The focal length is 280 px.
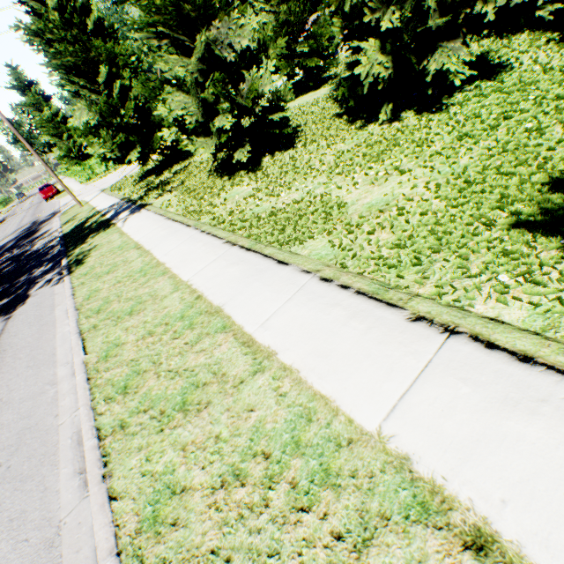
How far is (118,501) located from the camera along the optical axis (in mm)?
2465

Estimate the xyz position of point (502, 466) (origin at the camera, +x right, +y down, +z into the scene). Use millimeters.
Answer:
(1349, 1128, 1724)

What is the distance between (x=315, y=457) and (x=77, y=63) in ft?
57.9

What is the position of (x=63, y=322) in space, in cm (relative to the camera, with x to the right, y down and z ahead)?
(-467, 86, 604)

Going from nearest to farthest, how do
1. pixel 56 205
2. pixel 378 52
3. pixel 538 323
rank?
pixel 538 323 → pixel 378 52 → pixel 56 205

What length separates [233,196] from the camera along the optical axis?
26.7 feet

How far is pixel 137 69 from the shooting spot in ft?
47.3

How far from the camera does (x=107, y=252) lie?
825cm

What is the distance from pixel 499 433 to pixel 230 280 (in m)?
3.64

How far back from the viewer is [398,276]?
3.30 m

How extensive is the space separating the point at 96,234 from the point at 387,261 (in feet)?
35.8

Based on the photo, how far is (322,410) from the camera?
2395 millimetres

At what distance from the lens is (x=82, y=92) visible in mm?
12531

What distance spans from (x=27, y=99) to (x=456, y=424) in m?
45.0

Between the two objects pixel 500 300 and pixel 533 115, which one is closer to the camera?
pixel 500 300

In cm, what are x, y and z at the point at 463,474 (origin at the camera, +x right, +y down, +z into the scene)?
(114, 120, 176)

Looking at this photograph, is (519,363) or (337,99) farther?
(337,99)

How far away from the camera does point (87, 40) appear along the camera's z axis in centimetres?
1263

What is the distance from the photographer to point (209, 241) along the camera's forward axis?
19.9 feet

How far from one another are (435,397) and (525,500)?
2.27 ft

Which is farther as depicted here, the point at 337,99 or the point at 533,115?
the point at 337,99

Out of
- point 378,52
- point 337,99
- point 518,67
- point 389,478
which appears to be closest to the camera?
point 389,478

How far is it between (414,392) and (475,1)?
9.46m
